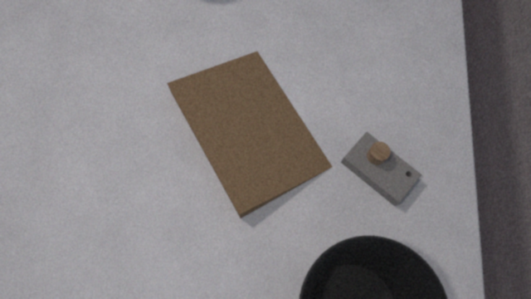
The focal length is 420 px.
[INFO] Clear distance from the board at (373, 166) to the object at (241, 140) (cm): 0.9
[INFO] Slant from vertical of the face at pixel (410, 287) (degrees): 12
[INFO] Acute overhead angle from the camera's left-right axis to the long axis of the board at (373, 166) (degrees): 42
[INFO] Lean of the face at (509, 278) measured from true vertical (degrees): 0
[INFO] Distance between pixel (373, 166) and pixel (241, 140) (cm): 12.6
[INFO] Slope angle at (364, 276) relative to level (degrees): 0
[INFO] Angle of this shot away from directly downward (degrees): 20
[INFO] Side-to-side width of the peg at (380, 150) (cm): 1.8
